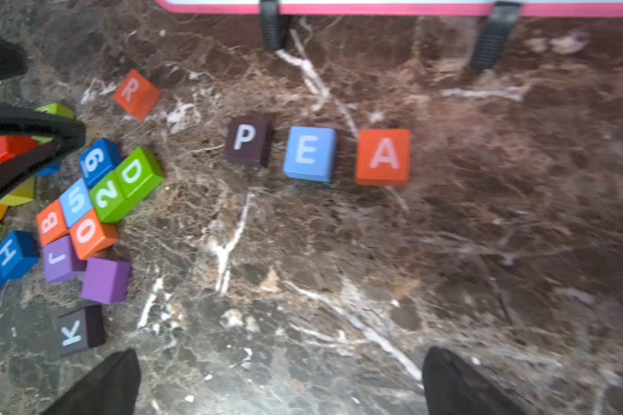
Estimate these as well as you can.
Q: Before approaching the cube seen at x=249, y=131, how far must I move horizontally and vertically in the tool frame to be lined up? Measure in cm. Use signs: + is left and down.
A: (2.0, -3.5)
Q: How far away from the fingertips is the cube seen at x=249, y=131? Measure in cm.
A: 15.1
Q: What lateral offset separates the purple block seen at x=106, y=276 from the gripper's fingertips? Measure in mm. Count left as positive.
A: 132
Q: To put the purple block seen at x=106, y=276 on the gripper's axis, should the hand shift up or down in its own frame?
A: down
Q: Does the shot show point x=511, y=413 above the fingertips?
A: no
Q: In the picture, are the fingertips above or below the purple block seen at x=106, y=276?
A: below
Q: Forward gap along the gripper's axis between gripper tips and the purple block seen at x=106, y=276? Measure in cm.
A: 11.5
